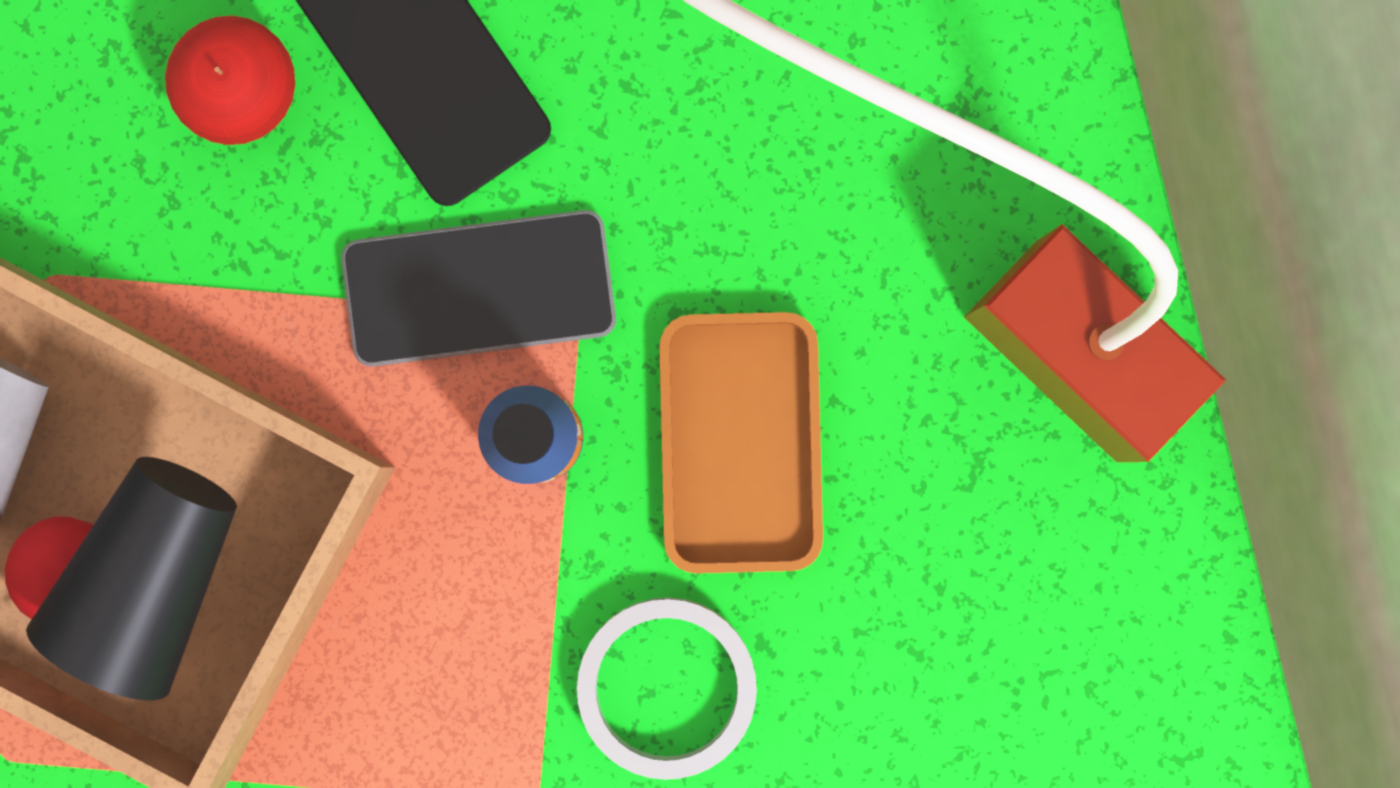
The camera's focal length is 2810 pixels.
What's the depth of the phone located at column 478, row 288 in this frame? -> 152 cm
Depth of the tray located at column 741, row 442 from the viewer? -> 152 cm
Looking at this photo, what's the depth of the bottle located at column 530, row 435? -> 140 cm
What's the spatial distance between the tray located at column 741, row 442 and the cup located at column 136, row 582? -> 33 cm
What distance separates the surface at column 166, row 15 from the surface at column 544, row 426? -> 33 cm
